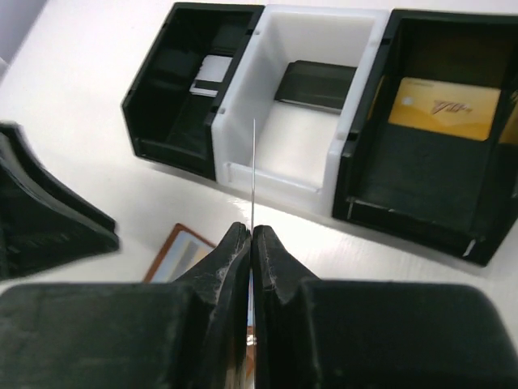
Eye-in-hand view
the gold card at pixel 441,108 left-right offset from the fingertips: 17.7cm right
the gold card at pixel 441,108 forward separation from fingertips along the tool axis: 17.2cm
the black-and-white three-compartment tray at pixel 235,97 distance along gripper axis: 17.5cm
the black-and-white three-compartment tray at pixel 235,97 left or right of hand: left
